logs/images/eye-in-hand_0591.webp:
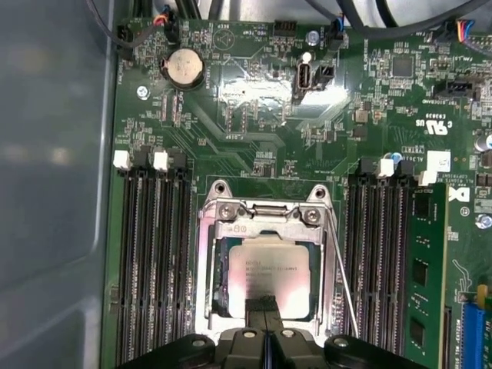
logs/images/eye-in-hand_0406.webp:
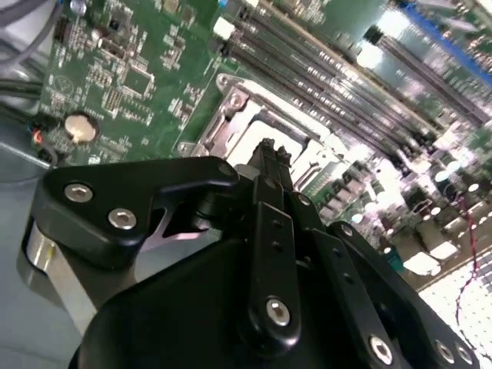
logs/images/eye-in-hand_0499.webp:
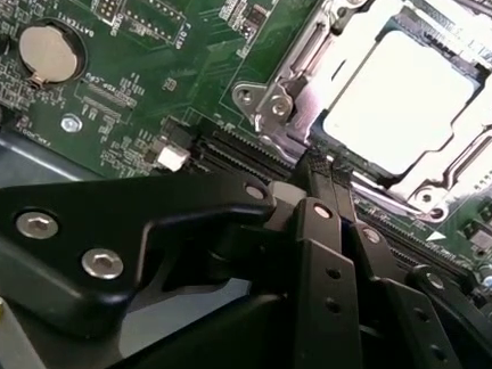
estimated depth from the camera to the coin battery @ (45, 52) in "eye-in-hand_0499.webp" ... 16.5 cm
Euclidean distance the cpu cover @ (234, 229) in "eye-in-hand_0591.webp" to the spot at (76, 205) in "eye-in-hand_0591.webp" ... 7.9 cm
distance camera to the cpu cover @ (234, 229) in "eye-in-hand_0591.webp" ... 16.4 cm
